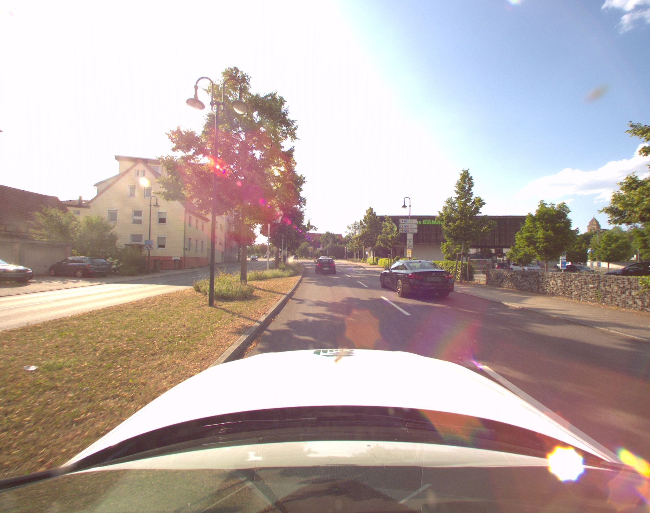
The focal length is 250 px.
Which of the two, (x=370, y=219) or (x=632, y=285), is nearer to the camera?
(x=632, y=285)

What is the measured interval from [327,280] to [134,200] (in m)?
25.9

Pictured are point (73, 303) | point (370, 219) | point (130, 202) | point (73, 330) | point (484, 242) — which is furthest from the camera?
point (484, 242)

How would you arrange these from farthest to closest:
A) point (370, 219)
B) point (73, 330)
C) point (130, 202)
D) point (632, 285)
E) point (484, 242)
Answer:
point (484, 242), point (370, 219), point (130, 202), point (632, 285), point (73, 330)

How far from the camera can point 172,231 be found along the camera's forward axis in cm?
2890

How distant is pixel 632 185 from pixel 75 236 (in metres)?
32.0

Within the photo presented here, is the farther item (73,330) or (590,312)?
(590,312)

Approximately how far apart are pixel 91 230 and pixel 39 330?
2265 centimetres

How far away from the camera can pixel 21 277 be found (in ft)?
43.1

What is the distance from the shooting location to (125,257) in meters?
21.4

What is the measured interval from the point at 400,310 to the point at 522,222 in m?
18.0

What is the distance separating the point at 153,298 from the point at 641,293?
46.1 ft

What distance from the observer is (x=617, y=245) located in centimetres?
3018

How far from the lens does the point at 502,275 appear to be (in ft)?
36.6

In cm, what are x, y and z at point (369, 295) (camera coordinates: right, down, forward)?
(171, 149, 943)

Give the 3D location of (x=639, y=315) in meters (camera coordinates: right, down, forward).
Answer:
(7.49, 1.39, 5.70)

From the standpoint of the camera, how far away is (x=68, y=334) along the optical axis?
4563 millimetres

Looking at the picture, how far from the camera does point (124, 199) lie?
92.5 feet

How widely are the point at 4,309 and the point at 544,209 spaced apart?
88.6 feet

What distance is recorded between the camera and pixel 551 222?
58.4 ft

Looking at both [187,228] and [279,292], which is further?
[187,228]

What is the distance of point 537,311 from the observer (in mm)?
6441

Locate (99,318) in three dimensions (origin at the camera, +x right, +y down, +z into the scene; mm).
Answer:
(-5146, 1409, 5776)
